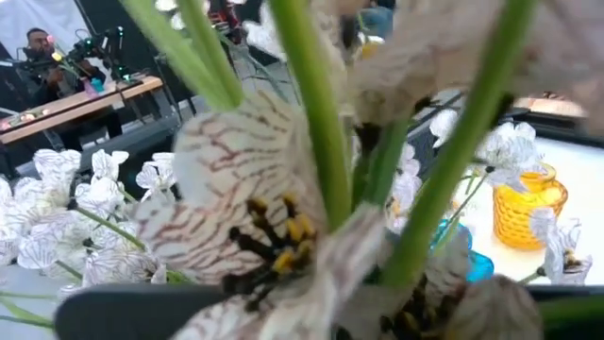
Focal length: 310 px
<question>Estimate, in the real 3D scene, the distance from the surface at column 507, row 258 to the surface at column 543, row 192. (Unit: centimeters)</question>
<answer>roughly 9.5 cm</answer>
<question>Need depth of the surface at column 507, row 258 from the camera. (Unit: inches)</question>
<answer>15.3 in from the camera.</answer>
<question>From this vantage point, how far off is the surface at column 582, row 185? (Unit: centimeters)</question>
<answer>Roughly 46.0 cm from the viewpoint.</answer>
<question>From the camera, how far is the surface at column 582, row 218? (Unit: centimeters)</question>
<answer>That's 41.0 cm.</answer>
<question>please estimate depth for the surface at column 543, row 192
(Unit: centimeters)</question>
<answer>About 35.3 cm from the camera.</answer>
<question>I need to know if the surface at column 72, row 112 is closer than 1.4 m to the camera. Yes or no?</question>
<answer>no</answer>
